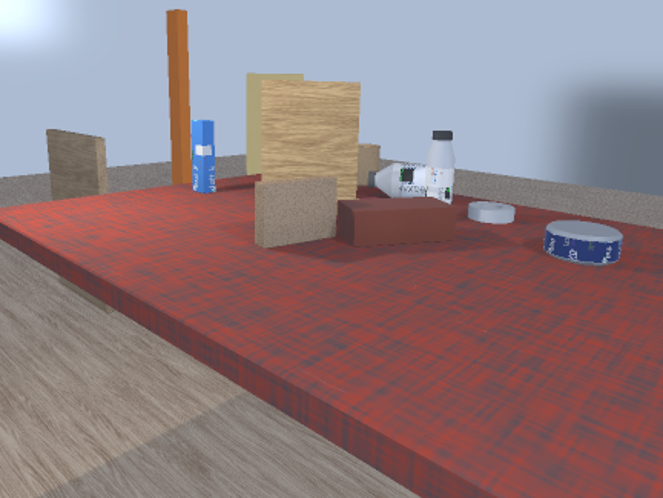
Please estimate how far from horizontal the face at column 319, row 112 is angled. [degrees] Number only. 90
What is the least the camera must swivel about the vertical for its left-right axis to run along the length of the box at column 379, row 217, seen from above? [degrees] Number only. 18
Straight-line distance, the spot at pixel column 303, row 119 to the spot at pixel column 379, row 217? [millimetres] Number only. 289
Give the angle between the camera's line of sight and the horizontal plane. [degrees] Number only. 17
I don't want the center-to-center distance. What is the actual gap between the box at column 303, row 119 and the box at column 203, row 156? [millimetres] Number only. 89
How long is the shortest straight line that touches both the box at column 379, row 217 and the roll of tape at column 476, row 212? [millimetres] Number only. 95
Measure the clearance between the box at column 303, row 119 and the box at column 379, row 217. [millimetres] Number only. 177
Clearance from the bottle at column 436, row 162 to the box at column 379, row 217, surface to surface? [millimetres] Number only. 49
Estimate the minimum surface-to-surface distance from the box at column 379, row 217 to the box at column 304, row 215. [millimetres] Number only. 7
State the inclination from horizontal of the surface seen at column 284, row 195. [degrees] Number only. 90
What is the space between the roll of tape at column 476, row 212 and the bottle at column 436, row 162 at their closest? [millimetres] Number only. 30
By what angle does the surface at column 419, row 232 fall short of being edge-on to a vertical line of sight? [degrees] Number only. 0
